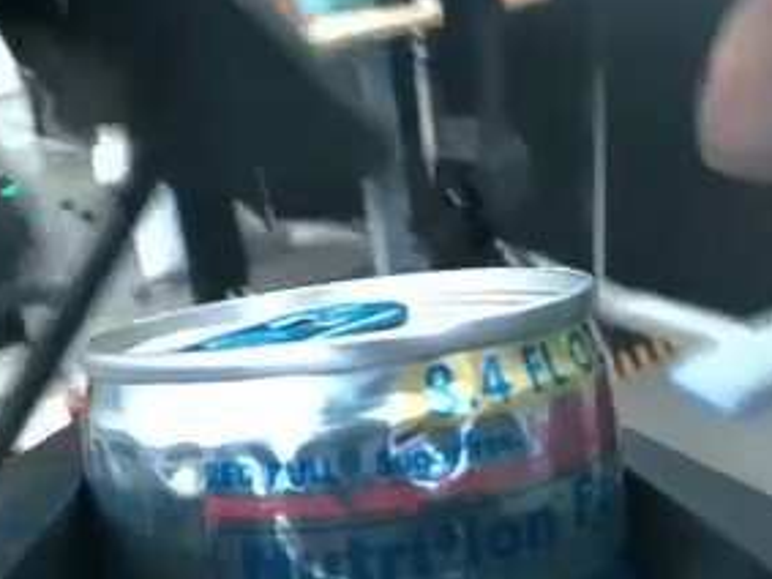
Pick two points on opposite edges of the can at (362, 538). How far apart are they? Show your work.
Actual size ≈ 4.6 cm
Opposite edges: (112, 562), (623, 515)
Size in pixels = sqrt((623 - 112)^2 + (562 - 515)^2) = 513 px
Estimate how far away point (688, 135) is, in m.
2.235
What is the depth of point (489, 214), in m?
0.698
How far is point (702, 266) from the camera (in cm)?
234.9
